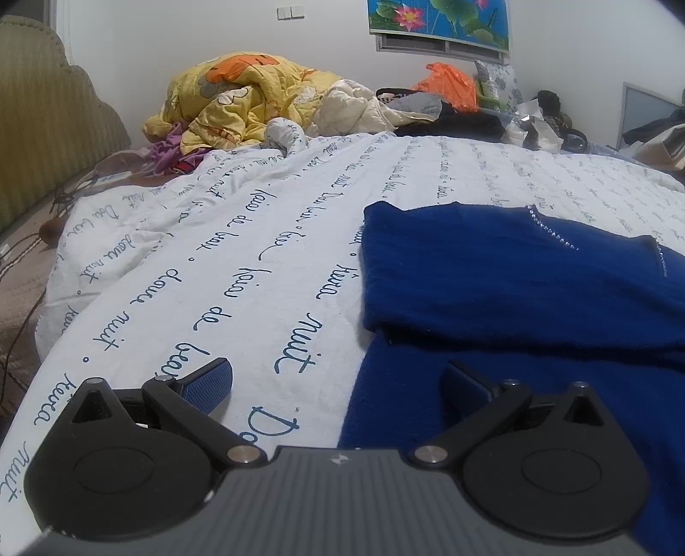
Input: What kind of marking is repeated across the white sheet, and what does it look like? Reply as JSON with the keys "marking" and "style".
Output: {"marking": "words", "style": "cursive handwriting"}
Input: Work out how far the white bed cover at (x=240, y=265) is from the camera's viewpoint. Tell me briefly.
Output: 24.2 centimeters or so.
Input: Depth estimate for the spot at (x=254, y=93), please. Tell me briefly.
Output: It's about 67.6 centimeters away.
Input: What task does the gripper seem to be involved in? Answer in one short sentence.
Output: It seems to be folding or handling a garment laid out on a bed.
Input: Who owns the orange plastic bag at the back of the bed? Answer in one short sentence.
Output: The photo can't show who owns the bag.
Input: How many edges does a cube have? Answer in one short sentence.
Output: A cube has twelve edges.
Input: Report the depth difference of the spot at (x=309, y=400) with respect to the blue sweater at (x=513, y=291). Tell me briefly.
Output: About -2.9 centimeters.
